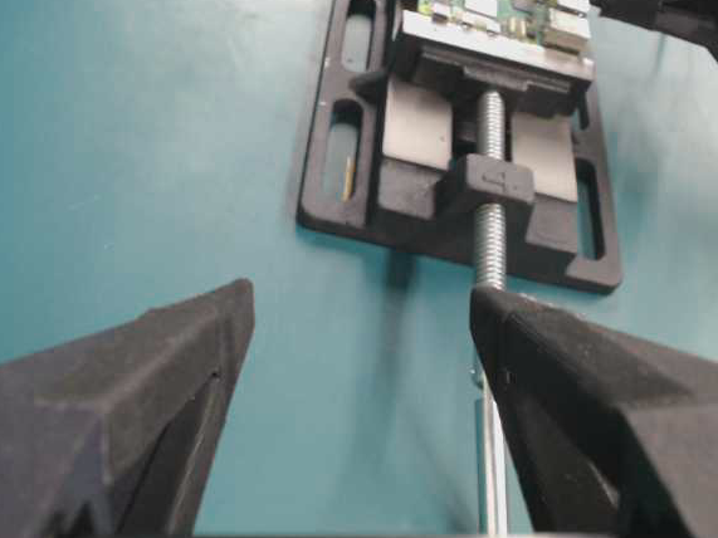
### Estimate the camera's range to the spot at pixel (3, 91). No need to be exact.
38 cm

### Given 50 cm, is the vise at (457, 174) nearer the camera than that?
yes

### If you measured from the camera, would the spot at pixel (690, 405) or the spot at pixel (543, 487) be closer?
the spot at pixel (690, 405)

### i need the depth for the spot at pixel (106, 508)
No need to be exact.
9 cm

